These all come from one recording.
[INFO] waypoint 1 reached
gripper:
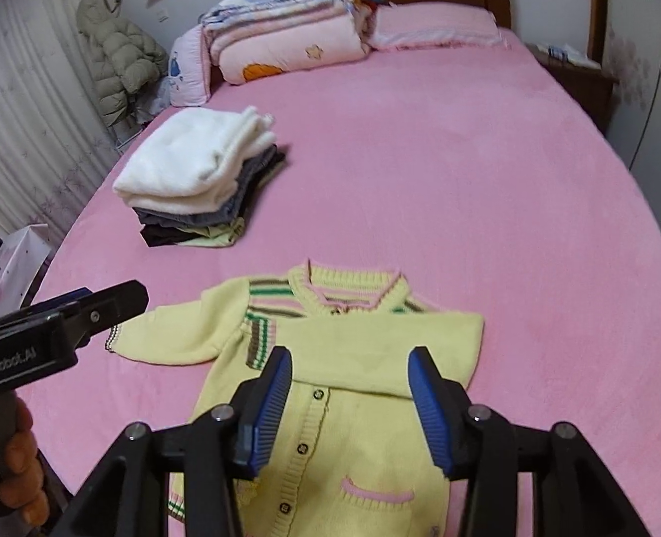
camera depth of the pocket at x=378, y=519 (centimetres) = 22.4
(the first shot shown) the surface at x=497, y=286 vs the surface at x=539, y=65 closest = surface at x=497, y=286
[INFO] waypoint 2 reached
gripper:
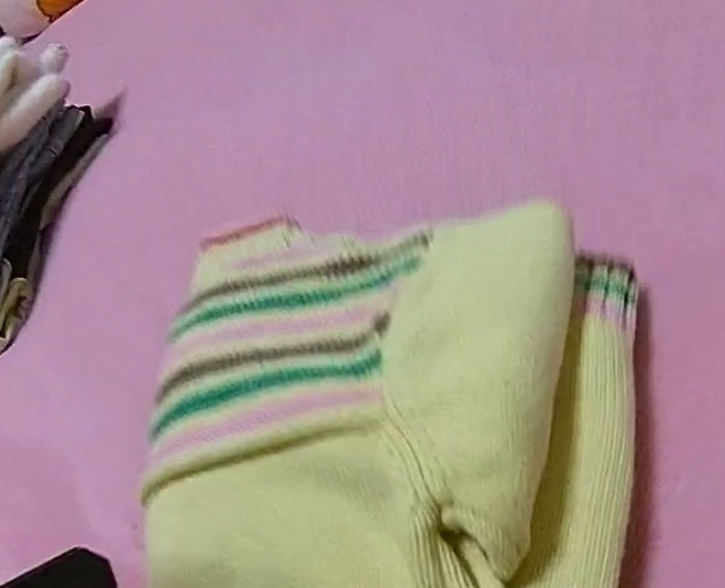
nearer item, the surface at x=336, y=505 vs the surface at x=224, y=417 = surface at x=336, y=505
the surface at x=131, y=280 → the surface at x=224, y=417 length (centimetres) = 22.4
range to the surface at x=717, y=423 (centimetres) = 19.4
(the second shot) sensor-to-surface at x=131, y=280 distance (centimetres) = 42.5
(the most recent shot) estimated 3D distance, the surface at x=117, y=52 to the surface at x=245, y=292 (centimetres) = 67.0
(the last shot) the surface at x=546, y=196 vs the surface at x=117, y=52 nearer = surface at x=546, y=196
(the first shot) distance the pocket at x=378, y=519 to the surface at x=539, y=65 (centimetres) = 140.0
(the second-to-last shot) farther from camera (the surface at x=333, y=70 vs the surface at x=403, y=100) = surface at x=333, y=70
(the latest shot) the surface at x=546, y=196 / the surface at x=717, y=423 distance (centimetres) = 14.0
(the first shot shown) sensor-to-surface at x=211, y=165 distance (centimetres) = 46.9
